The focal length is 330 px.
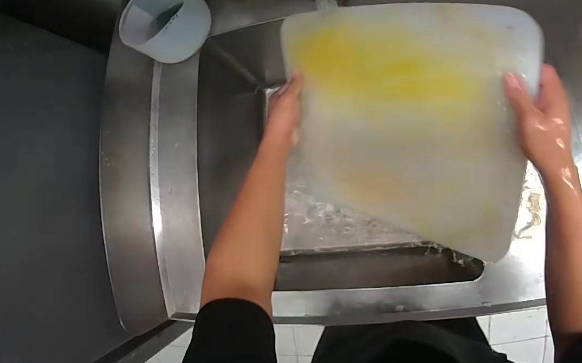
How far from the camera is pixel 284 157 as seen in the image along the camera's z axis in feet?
1.656

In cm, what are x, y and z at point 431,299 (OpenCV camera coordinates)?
(23.0, 19.8, 49.7)

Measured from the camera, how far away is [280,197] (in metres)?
0.479

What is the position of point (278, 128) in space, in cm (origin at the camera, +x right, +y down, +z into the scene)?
(-2.1, -7.9, 50.0)

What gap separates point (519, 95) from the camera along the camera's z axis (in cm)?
26.8

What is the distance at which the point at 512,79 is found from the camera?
271 mm

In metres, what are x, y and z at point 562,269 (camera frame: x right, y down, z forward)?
(0.294, 0.093, 0.265)

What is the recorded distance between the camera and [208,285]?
0.369m

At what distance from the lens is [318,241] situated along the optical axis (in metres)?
0.918

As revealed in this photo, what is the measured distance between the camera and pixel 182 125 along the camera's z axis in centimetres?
64.7

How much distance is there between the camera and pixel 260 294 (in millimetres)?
370

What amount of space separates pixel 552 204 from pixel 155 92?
73.2 cm

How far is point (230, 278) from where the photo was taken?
367 mm
